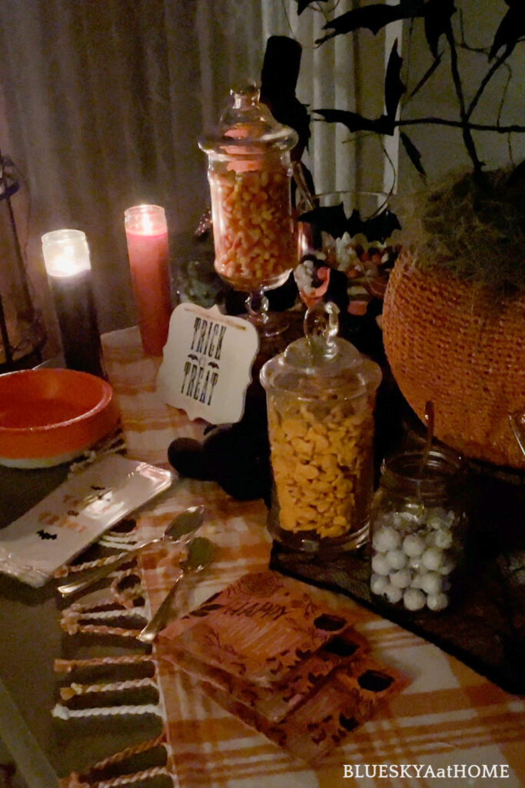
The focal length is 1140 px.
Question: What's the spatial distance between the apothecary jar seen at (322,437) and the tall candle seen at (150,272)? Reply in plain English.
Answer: I get 0.52 meters.

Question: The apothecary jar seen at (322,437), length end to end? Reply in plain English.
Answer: About 0.24 meters, I think.

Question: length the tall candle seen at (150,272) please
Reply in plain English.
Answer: Estimated 0.20 meters.

